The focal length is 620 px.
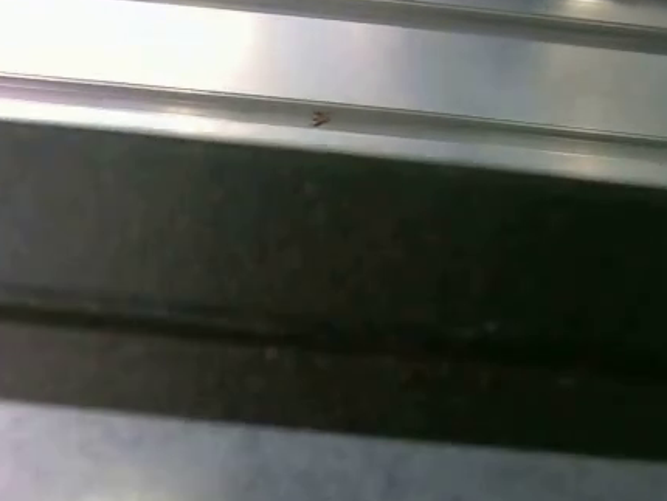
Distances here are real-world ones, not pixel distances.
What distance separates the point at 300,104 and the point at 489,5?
0.075 meters

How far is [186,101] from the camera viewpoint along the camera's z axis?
213mm

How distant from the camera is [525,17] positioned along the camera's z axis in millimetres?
218

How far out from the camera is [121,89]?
0.214 meters

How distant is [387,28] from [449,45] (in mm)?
22

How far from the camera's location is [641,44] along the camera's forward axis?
0.217 m

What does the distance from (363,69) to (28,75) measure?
0.113m

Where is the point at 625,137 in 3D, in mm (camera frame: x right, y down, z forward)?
(99, -38, 209)

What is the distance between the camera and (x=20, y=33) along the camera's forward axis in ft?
0.709

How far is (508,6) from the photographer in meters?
0.219

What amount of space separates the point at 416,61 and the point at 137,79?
0.311 ft

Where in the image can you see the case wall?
(352, 276)

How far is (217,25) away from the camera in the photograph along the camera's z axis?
217 millimetres

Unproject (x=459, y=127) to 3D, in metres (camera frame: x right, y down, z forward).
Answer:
(0.043, -0.041, 0.212)

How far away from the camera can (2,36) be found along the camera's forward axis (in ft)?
0.708
